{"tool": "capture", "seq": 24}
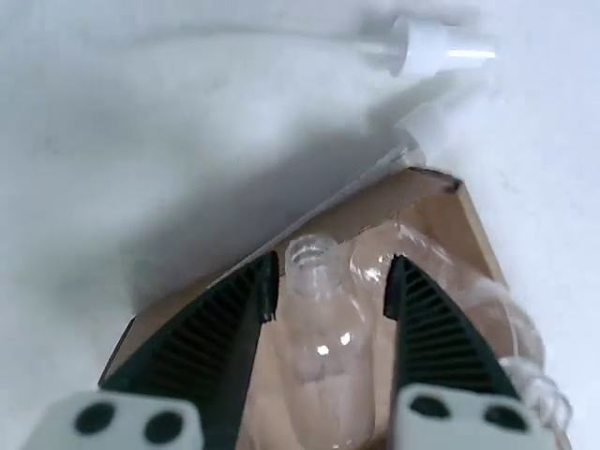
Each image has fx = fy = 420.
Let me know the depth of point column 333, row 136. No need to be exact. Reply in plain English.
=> Close to 209 millimeters.
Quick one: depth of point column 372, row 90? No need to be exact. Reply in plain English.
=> The depth is 208 millimeters.
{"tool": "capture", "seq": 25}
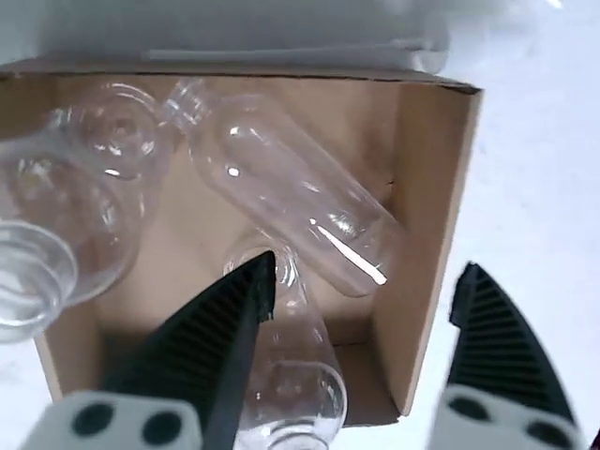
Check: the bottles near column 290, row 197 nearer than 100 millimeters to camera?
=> No.
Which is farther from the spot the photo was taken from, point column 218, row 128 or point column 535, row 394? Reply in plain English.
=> Point column 218, row 128 lies farther out.
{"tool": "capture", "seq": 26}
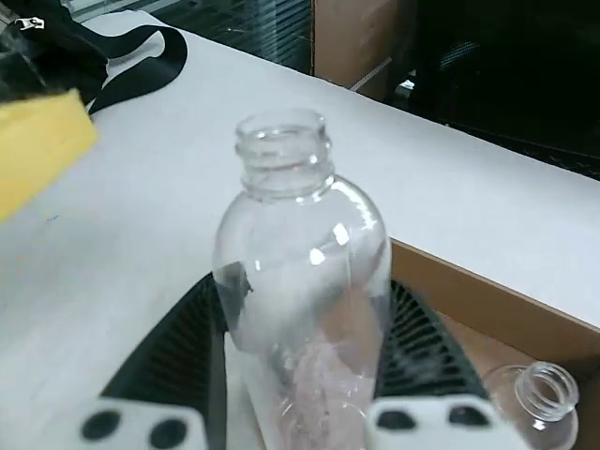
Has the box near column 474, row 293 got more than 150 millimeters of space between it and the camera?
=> Yes.
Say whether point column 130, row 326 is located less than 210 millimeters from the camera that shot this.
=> No.
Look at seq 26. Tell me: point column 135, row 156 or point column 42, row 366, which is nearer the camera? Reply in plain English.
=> Point column 42, row 366 sits closer.
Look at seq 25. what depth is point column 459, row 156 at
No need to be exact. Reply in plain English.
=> The depth is 159 millimeters.
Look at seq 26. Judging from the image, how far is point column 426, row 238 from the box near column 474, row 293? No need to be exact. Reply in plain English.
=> It's about 113 millimeters.
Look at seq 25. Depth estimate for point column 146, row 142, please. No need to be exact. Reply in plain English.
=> Approximately 184 millimeters.
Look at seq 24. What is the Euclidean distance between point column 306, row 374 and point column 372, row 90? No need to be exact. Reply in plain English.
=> They're about 150 millimeters apart.
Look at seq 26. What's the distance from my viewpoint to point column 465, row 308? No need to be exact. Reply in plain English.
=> Its depth is about 304 millimeters.
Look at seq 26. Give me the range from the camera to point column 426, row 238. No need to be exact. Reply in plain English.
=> About 398 millimeters from the camera.
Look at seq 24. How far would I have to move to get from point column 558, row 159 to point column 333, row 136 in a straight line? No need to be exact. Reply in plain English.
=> Roughly 126 millimeters.
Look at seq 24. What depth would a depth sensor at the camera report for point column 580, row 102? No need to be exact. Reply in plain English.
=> I'd say 228 millimeters.
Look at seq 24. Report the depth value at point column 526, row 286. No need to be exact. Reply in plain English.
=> Roughly 244 millimeters from the viewpoint.
